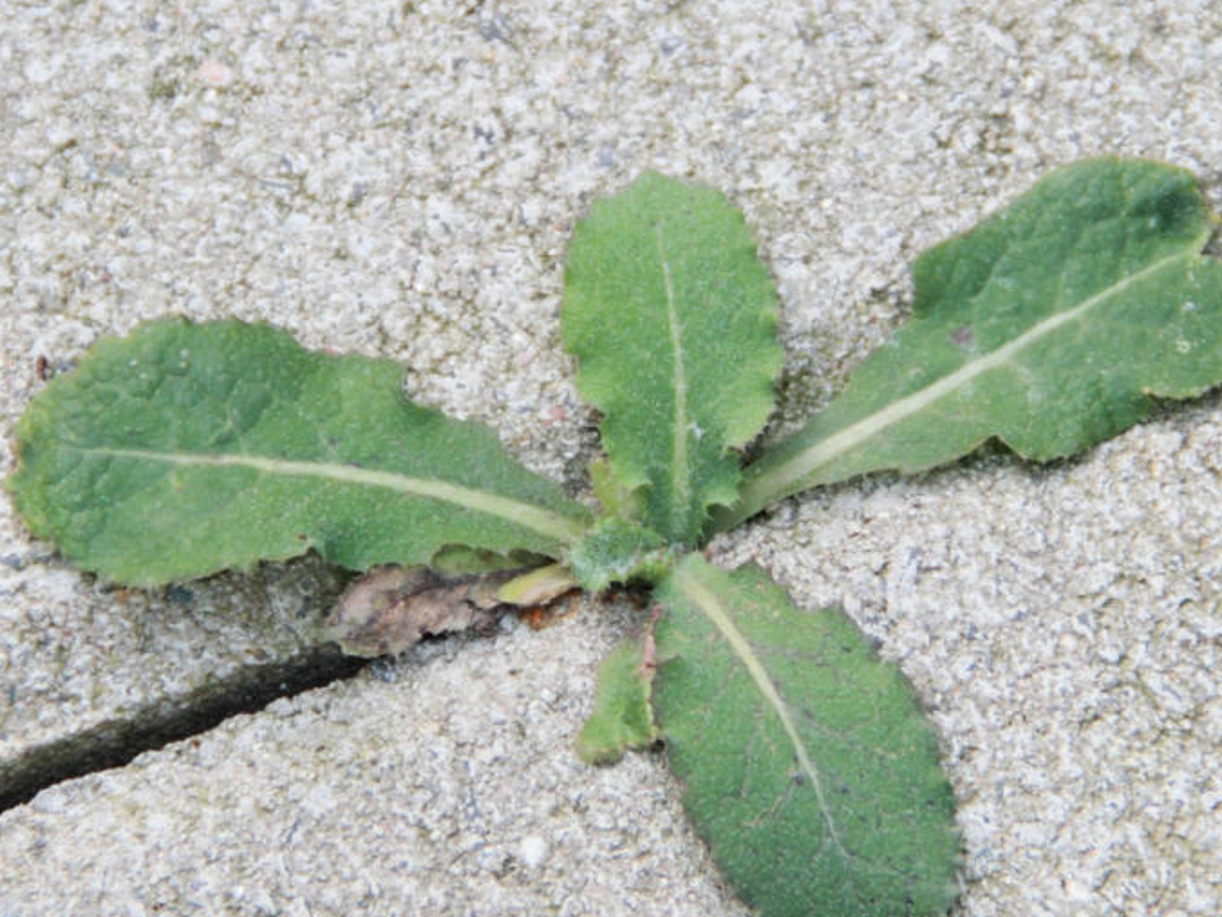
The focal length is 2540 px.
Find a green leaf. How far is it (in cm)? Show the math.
Pixel: (263, 463)
Edges: (18, 436), (575, 509)
Size in pixels = √((575 - 18)² + (509 - 436)²) = 562 px
Real size ≈ 4.6 cm
Distance = focal length · real size / size in pixels = 2540 · 4.6 / 562 = 20.8 cm
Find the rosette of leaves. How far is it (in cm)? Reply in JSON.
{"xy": [666, 492], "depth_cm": 21.2}
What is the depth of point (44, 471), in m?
0.208
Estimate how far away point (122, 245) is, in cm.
21.7
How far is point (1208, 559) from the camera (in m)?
0.210
